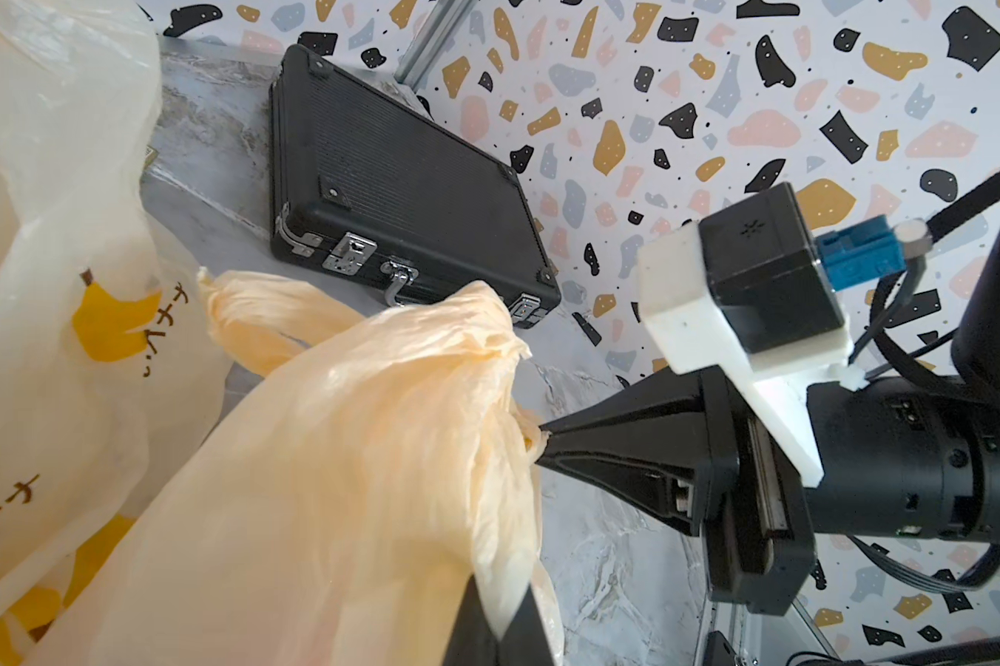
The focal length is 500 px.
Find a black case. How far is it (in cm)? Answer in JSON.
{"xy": [399, 209], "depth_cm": 42.2}
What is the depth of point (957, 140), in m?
0.498
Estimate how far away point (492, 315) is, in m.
0.126
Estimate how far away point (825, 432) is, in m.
0.175
